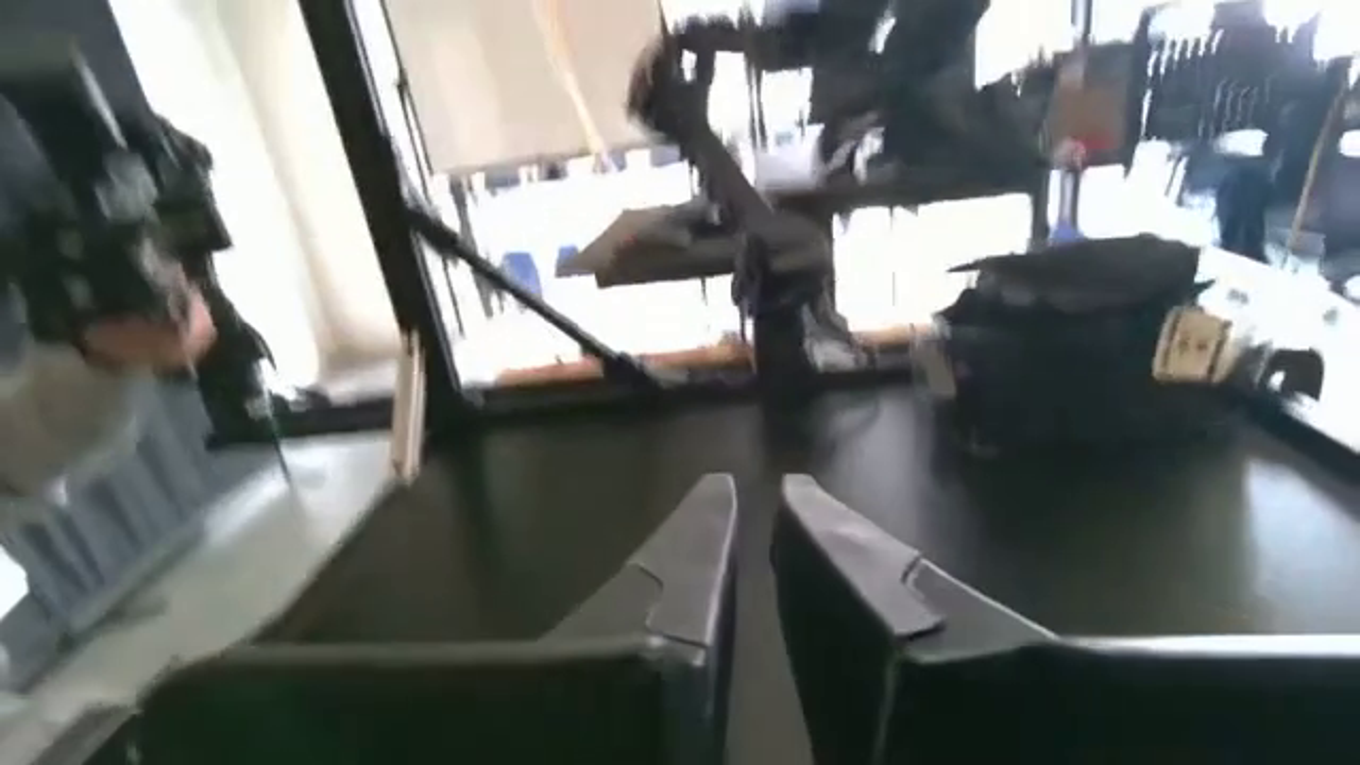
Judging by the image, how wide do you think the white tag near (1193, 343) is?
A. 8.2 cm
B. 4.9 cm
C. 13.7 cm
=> B
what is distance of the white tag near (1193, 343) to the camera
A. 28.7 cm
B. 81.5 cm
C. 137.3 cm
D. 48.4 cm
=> D
